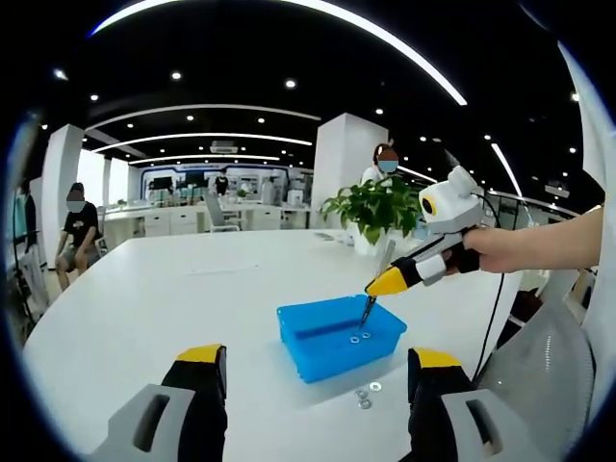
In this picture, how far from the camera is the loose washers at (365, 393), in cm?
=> About 20.5 cm.
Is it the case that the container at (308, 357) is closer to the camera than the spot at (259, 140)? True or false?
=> true
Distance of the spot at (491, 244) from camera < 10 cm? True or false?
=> false
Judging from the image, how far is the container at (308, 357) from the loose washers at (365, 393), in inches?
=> Straight line: 3.6 in.
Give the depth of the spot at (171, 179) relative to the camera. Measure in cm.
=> The camera is 368.9 cm from the spot at (171, 179).
